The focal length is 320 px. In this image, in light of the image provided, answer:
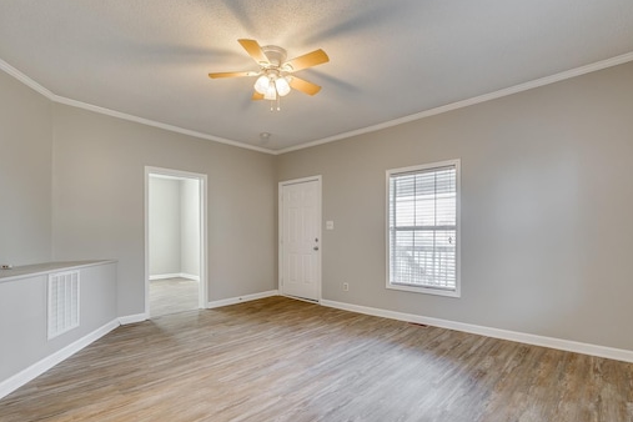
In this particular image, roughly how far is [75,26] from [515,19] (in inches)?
129

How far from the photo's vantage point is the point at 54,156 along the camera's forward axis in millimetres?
3580

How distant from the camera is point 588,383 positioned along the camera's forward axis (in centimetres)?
259

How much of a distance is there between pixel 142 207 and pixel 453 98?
4224 mm

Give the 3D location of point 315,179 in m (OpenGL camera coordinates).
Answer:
(-0.04, 0.52, -5.58)

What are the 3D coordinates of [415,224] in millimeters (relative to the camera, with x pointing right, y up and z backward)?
(1323, -200, -4429)

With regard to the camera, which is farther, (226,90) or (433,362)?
(226,90)

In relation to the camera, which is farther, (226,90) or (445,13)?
(226,90)

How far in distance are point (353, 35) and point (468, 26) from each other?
2.81 ft

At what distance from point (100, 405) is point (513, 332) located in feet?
13.1

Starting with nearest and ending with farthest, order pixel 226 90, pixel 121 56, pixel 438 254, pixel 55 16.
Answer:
pixel 55 16 < pixel 121 56 < pixel 226 90 < pixel 438 254

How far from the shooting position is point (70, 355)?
2.93 m

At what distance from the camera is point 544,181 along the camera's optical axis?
11.5 ft

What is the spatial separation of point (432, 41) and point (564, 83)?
1.70 m

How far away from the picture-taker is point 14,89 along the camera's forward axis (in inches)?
120

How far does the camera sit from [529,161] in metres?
3.61

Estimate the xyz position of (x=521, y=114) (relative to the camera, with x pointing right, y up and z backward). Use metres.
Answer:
(2.21, 1.03, -3.70)

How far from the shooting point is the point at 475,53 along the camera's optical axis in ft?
9.76

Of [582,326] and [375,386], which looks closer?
[375,386]

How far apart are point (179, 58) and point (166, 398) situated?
2.84 metres

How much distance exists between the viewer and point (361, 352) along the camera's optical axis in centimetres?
321

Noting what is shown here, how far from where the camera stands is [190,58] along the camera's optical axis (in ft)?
9.47

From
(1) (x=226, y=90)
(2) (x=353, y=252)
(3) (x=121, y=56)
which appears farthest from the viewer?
(2) (x=353, y=252)
